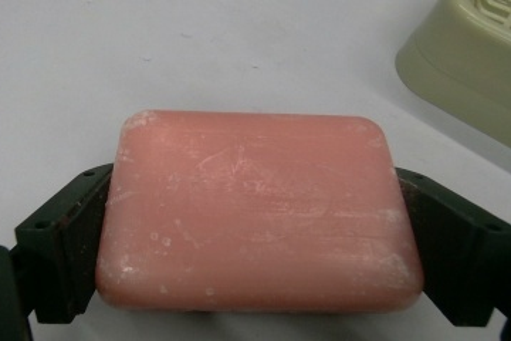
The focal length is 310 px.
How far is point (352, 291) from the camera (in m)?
0.065
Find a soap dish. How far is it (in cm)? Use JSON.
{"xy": [460, 58], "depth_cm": 11.1}
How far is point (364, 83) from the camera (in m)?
0.132
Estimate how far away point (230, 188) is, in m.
0.073
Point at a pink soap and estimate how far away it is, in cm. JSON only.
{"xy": [257, 219], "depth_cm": 6.9}
